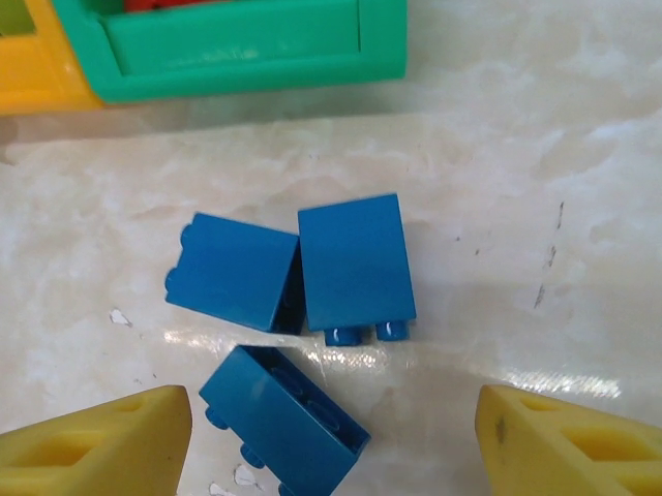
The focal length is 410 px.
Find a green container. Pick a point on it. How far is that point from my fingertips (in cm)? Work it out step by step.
Where the fingertips would meet: at (333, 405), depth ≈ 9.3 cm
Green container: at (249, 47), depth ≈ 14.1 cm
Forward = object depth - fingertip depth = 14.1 - 9.3 = 4.8 cm
Right of the fingertips ≈ -2.9 cm
Down from the fingertips ≈ -10.7 cm
Distance = √(forward² + right² + down²) = √(4.8² + (-2.9)² + (-10.7)²) = 12.1 cm
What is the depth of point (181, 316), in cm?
16.3
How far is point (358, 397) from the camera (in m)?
0.14
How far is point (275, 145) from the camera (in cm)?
17.3
